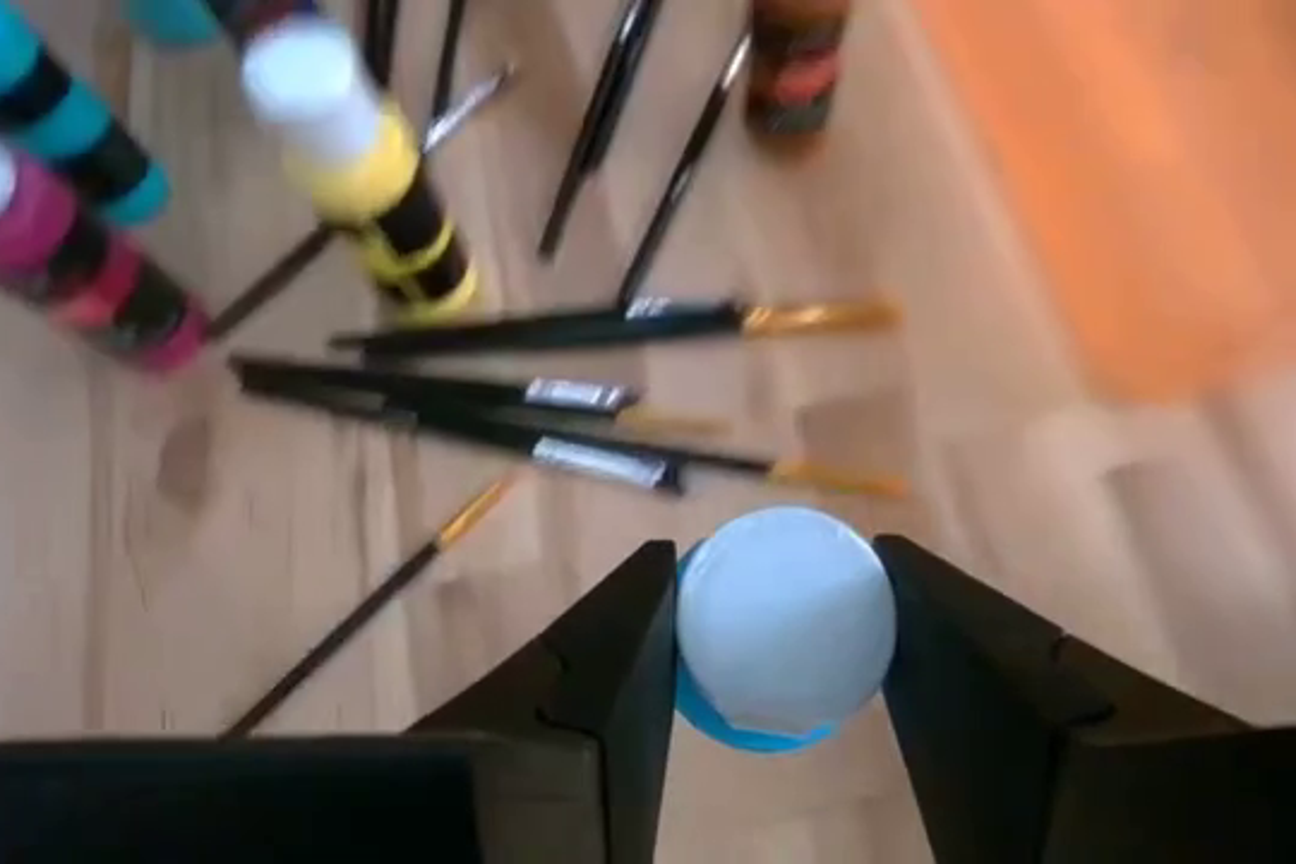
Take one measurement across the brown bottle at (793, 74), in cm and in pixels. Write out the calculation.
Real size: about 2.9 cm
Opposite edges: (751, 72), (835, 76)
Size in pixels = sqrt((835 - 751)^2 + (76 - 72)^2) = 84 px
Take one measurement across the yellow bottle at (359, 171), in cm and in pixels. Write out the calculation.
Real size: about 3.3 cm
Opposite edges: (312, 203), (414, 135)
Size in pixels = sqrt((414 - 312)^2 + (203 - 135)^2) = 123 px
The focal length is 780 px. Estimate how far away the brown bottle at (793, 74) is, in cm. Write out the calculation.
Distance from the camera = focal length * real size / size in pixels = 780 * 2.9 / 84 = 26.9 cm
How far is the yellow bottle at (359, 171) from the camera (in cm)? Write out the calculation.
Distance from the camera = focal length * real size / size in pixels = 780 * 3.3 / 123 = 20.9 cm
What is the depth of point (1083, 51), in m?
0.32
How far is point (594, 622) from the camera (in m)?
0.08
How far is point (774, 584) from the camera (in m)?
0.09
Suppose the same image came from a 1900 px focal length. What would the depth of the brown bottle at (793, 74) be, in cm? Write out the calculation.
Distance from the camera = focal length * real size / size in pixels = 1900 * 2.9 / 84 = 65.6 cm
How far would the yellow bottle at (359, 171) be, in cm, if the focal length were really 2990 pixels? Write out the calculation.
Distance from the camera = focal length * real size / size in pixels = 2990 * 3.3 / 123 = 80.2 cm
